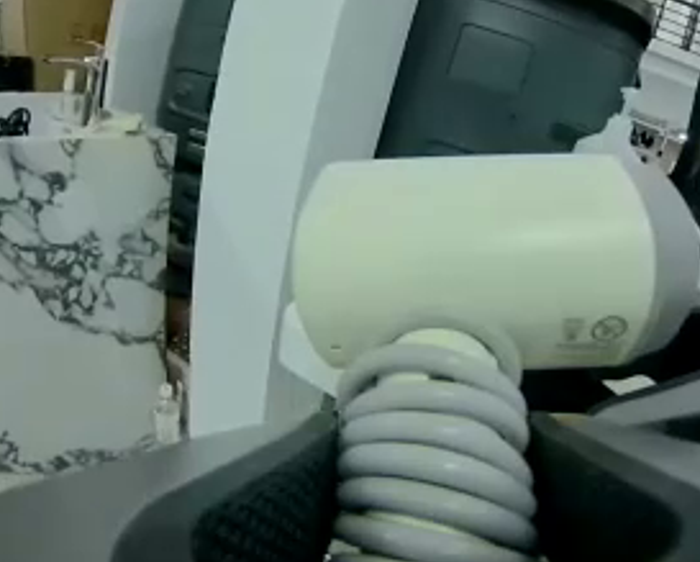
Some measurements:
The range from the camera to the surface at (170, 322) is 101.3 cm.
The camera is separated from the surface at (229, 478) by 7.9 cm.
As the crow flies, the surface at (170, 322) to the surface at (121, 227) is 37.9 cm.
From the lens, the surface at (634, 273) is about 9.6 cm away.
